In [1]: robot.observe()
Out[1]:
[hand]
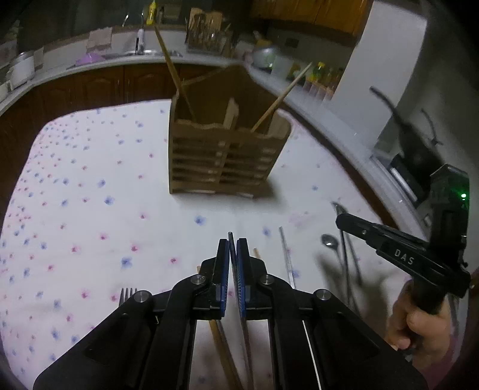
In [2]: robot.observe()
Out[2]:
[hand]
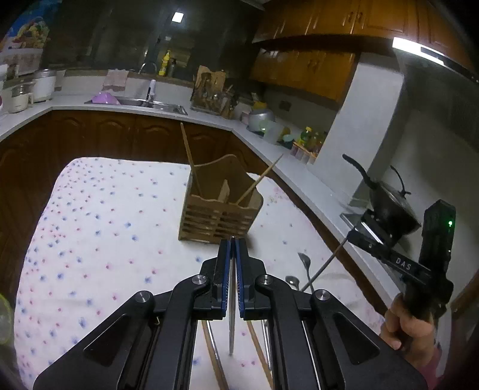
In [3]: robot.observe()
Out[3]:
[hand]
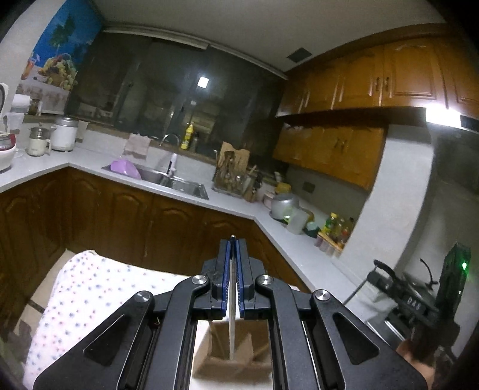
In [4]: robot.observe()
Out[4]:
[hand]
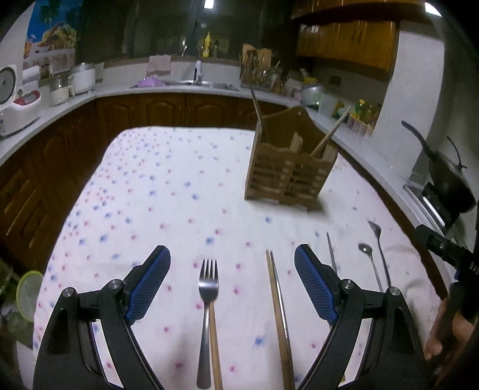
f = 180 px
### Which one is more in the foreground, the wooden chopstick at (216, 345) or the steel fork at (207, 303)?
It's the wooden chopstick.

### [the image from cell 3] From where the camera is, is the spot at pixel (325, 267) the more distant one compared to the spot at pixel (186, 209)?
No

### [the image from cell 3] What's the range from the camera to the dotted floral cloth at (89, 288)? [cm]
Roughly 31.8 cm from the viewpoint.

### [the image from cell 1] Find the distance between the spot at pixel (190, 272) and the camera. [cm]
Its depth is about 19.7 cm.

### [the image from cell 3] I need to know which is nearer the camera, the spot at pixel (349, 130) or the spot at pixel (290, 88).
Should be the spot at pixel (349, 130).

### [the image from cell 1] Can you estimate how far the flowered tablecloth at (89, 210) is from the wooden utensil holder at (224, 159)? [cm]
Estimated: 20.3 cm.

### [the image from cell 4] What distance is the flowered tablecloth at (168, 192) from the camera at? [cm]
Roughly 33.1 cm from the viewpoint.

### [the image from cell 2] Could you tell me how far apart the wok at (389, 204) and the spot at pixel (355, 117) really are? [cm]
Around 52.1 cm.

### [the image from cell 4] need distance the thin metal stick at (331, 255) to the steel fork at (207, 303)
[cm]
About 21.7 cm.

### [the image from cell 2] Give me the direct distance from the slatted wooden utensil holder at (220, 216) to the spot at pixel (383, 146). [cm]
Straight line: 87.8 cm.

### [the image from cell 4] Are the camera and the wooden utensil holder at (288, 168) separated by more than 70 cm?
No

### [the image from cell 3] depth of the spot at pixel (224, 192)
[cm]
Looks like 163.9 cm.

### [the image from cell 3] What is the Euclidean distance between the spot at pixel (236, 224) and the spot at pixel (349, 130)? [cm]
About 101.8 cm.

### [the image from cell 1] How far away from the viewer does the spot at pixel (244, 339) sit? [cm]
Around 15.7 cm.

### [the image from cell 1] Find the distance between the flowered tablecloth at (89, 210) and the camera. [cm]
Estimated at 20.4 cm.

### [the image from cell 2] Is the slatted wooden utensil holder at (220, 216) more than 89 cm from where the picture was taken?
No

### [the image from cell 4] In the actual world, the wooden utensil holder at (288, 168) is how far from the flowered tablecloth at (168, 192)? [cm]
I get 21.9 cm.

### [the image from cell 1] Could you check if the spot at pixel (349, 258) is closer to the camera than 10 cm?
No

